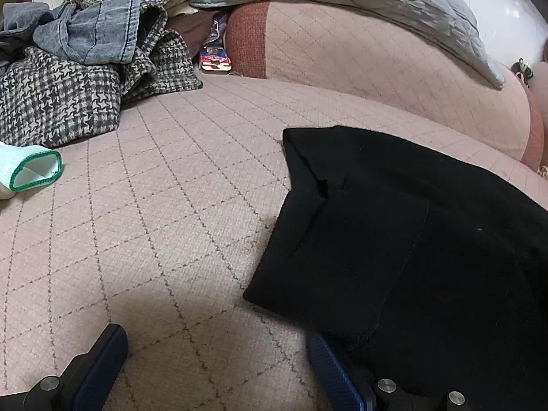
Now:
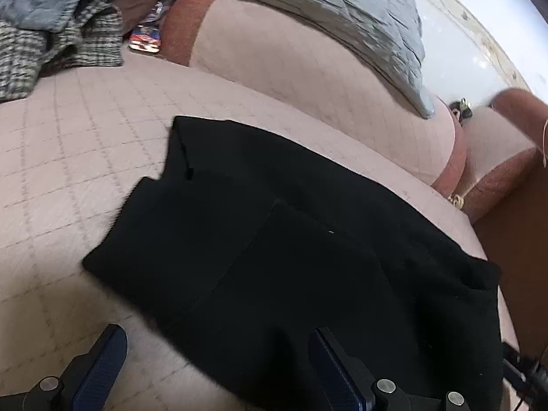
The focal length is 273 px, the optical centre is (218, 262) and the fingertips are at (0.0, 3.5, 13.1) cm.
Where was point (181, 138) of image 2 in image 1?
[298, 151]
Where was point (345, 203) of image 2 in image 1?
[466, 194]
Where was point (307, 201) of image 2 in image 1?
[435, 197]
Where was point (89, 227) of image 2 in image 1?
[231, 256]
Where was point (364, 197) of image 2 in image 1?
[478, 185]
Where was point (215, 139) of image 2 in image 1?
[331, 147]
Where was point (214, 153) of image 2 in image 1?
[337, 160]
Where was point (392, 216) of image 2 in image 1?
[507, 202]
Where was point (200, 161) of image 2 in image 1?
[326, 170]
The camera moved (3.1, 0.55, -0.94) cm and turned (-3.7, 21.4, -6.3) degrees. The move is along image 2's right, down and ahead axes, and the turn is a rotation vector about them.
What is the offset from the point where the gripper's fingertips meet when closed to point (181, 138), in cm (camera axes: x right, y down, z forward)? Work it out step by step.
Match in image 1: (298, 151)
Lens distortion: too large to triangulate
Depth ≈ 22.0 cm
Right of the camera ≈ -3.2 cm
Down from the camera ≈ -10.8 cm
Offset = (right, down, depth) - fingertips = (-3.2, -10.8, 22.0) - (0.0, 3.5, 13.1) = (-3.2, -14.3, 8.9) cm
Between the fingers? no
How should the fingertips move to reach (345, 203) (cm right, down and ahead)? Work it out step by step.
Match in image 1: (466, 194)
Lens distortion: too large to triangulate
Depth ≈ 21.7 cm
Right of the camera ≈ 11.2 cm
Down from the camera ≈ -5.2 cm
Offset = (right, down, depth) - fingertips = (11.2, -5.2, 21.7) - (0.0, 3.5, 13.1) = (11.2, -8.7, 8.6) cm
Between the fingers? no
